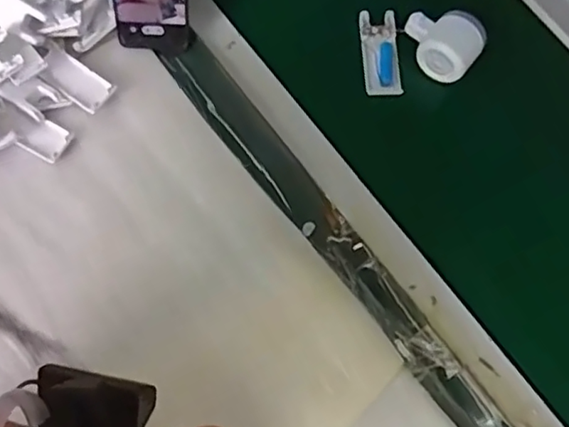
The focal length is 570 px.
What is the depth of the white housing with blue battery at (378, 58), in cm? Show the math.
Endpoints: (368, 11), (377, 96)
Actual span ≈ 9.7 cm
Span in the image = √((377 − 368)² + (96 − 11)²) = 85 px
Distance = focal length × actual span / span in the image = 570 × 9.7 / 85 = 65.0 cm
